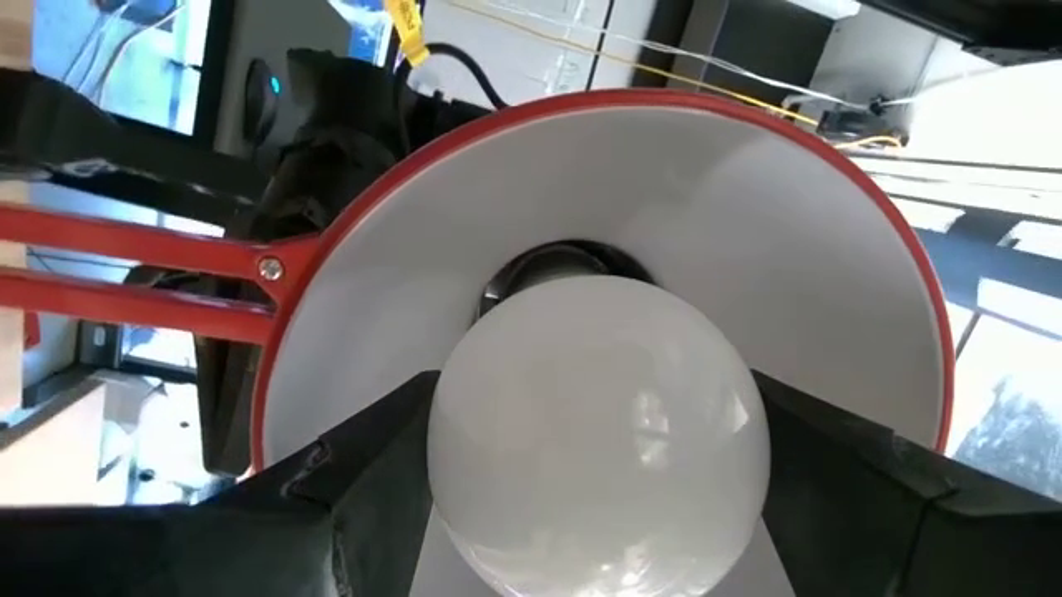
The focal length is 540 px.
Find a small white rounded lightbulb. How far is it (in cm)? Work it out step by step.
Location: (598, 422)
Opposite edges: (428, 436), (769, 436)
Size in the image = 769 − 428 = 341 px
Physical size ≈ 5.5 cm
Depth = focal length × physical size ÷ size in the image = 540 × 5.5 ÷ 341 = 8.7 cm
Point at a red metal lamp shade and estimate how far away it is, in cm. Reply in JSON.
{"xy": [415, 249], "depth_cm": 12.0}
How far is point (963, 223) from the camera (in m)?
1.198
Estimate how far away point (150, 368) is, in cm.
214.2
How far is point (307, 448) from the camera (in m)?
0.071
